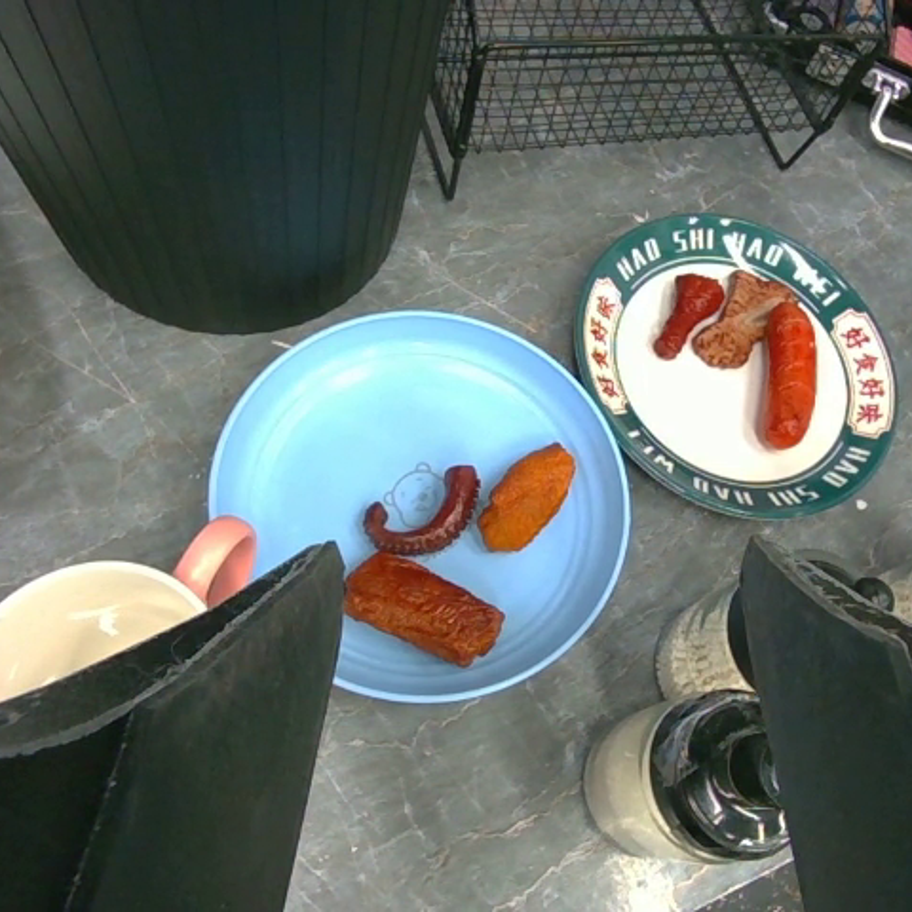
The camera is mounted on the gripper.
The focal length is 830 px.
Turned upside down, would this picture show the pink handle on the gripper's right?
yes
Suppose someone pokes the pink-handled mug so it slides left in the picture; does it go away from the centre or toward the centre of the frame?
away from the centre
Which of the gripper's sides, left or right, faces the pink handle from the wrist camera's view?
left
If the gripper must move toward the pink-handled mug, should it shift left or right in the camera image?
left
